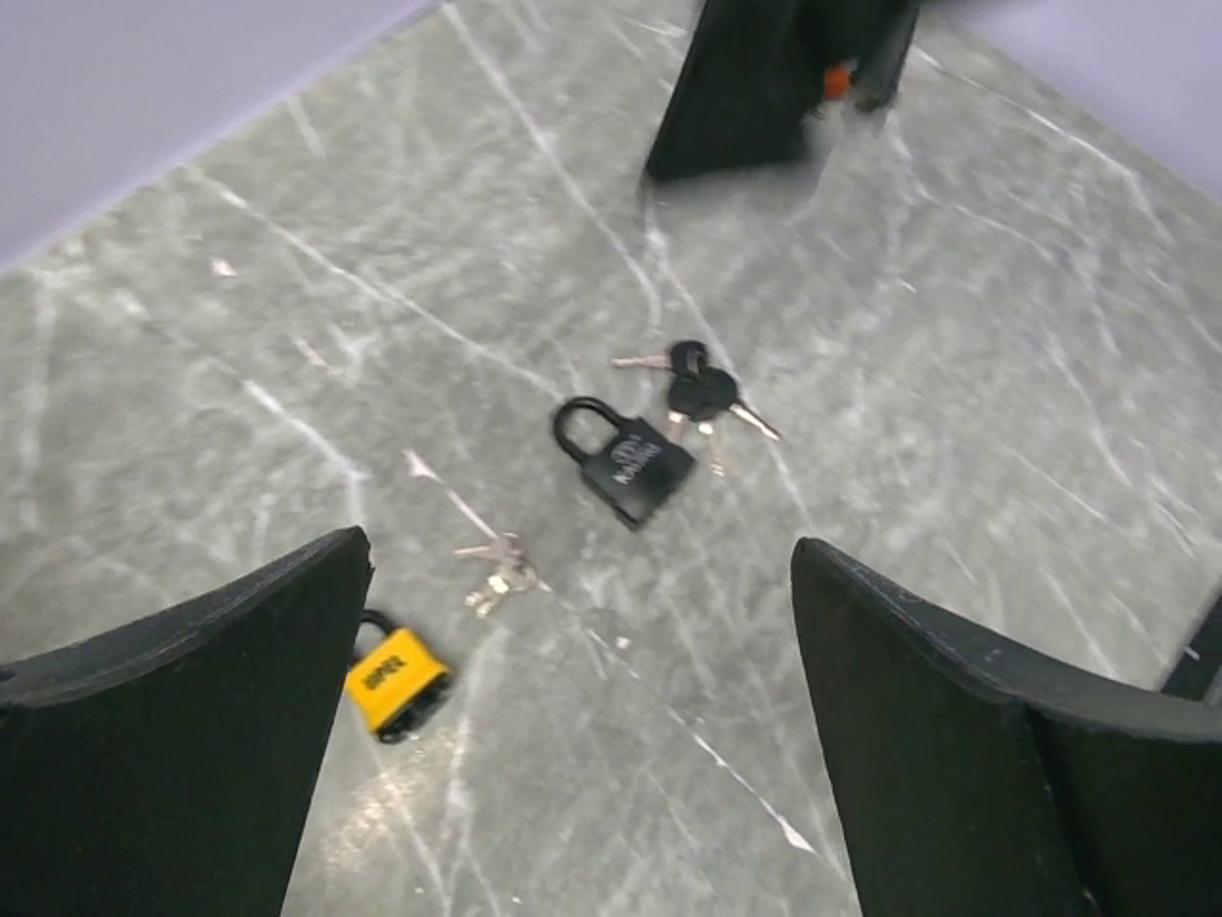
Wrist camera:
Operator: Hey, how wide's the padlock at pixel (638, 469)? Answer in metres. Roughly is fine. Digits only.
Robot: 0.05
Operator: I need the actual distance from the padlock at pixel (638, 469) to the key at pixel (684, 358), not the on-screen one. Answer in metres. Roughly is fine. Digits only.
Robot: 0.09
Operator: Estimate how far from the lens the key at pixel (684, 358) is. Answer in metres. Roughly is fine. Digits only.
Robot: 0.49
